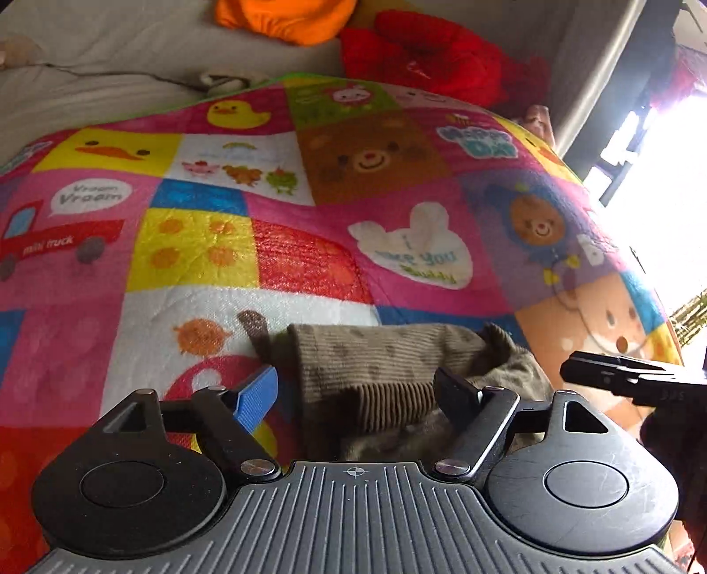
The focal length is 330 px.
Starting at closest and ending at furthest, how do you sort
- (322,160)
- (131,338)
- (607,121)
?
(131,338) → (322,160) → (607,121)

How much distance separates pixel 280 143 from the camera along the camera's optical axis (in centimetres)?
47.7

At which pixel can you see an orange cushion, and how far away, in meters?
(283, 17), 0.611 meters

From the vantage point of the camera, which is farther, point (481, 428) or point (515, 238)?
point (515, 238)

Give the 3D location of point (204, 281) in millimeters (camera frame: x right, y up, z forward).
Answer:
(-97, 8, 199)

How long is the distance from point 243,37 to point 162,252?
77.3 centimetres

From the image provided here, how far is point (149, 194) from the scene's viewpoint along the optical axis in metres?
0.25

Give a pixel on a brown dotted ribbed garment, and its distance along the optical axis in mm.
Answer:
(389,366), 194 mm

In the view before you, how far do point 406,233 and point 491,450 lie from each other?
13.62 inches

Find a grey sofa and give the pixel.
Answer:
(110, 79)

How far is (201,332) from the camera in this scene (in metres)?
0.17

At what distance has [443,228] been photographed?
0.40 m

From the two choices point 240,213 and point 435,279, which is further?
point 435,279

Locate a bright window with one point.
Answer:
[663, 186]

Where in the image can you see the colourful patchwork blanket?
(309,247)

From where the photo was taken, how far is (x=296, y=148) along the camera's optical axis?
469mm

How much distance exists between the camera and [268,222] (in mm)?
291

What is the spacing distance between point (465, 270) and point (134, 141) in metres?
0.50

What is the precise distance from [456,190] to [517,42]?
2.930 feet

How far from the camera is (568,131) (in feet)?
2.10

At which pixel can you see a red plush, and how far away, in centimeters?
[433, 58], 63.9 centimeters

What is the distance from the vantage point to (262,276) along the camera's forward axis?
0.734ft

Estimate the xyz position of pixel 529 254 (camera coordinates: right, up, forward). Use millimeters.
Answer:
(217, 49, 370)
